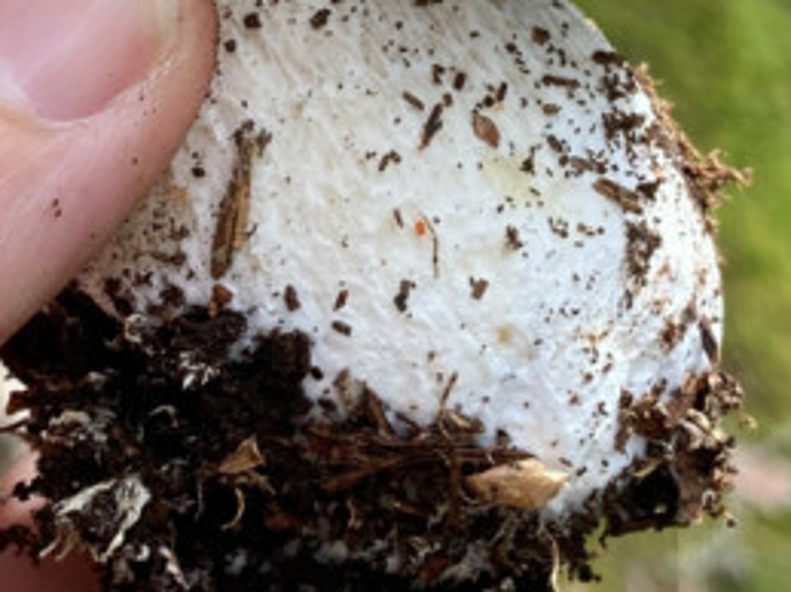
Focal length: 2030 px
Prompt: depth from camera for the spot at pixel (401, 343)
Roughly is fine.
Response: 15 centimeters

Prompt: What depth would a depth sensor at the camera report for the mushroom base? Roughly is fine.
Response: 15 centimeters

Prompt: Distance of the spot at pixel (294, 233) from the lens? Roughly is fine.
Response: 15 centimeters

